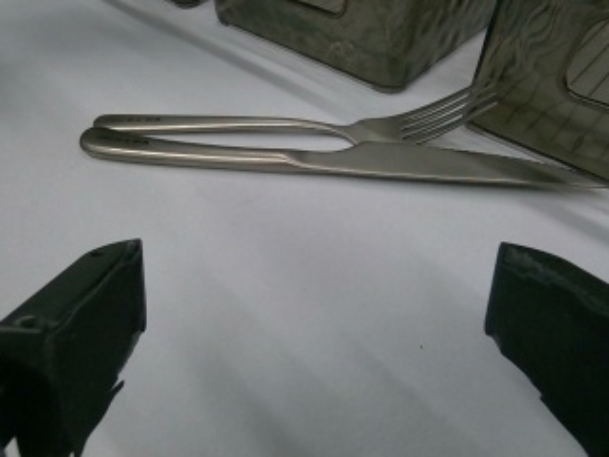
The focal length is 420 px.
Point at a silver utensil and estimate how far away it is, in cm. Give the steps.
Position in the image: (392, 160)
Opposite edges: (80, 142), (572, 171)
Size in pixels = sqrt((572 - 80)^2 + (171 - 142)^2) = 493 px
True size ≈ 21.9 cm
Depth = focal length * true size / size in pixels = 420 * 21.9 / 493 = 18.7 cm
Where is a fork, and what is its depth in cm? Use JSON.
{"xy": [415, 126], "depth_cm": 19.1}
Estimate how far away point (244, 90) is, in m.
0.229
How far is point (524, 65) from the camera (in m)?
0.162
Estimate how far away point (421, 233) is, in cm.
15.5
